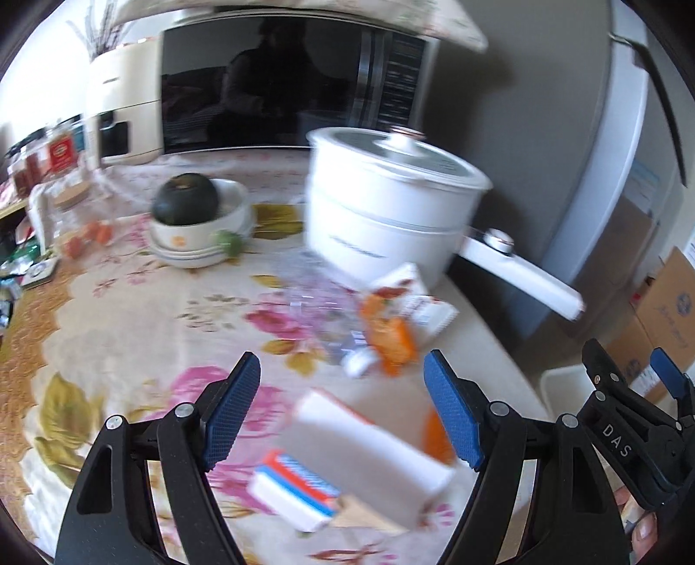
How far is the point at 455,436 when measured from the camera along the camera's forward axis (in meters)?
0.077

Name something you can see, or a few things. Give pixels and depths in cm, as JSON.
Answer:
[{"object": "white carton", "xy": [369, 443], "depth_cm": 16.0}, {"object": "orange wrapper", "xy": [387, 339], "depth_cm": 27.5}, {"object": "white packet", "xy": [417, 300], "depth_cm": 30.3}, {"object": "dark green squash", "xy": [187, 200], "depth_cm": 29.5}, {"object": "white lidded pot", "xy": [391, 209], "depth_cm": 25.5}, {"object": "floral tablecloth", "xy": [130, 330], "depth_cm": 24.6}]

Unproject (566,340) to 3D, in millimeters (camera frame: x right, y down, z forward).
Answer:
(588, 138, 509)

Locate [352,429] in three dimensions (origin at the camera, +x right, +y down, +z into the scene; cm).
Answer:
(0.7, 9.8, 16.6)

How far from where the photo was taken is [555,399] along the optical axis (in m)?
0.360

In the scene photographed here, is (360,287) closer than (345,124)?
Yes

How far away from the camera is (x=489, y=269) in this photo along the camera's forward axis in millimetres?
313

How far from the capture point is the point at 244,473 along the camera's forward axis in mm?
171

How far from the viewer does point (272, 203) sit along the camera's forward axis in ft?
1.628

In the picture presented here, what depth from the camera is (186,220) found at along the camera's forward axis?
299 millimetres

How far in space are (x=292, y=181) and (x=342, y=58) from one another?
0.259 metres

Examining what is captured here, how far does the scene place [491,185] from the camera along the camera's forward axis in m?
0.447

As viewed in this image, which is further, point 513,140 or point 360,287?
point 513,140

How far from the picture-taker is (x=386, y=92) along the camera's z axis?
35.8cm

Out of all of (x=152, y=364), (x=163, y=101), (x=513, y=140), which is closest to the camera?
(x=152, y=364)

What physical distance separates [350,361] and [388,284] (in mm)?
112

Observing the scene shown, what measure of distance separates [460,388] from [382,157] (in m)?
0.242

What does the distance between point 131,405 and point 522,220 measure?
2.003ft
